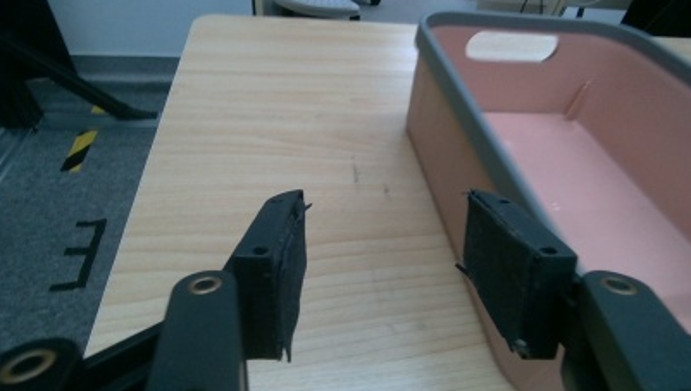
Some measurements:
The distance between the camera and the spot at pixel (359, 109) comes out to 34.1 centimeters.
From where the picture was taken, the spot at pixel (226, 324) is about 5.8 centimeters away.
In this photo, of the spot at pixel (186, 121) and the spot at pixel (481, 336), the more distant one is the spot at pixel (186, 121).
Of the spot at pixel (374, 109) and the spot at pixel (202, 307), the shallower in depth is the spot at pixel (202, 307).
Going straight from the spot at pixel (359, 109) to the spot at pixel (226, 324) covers 30.1 centimeters.
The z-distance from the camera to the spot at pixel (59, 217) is 93.0 centimeters.
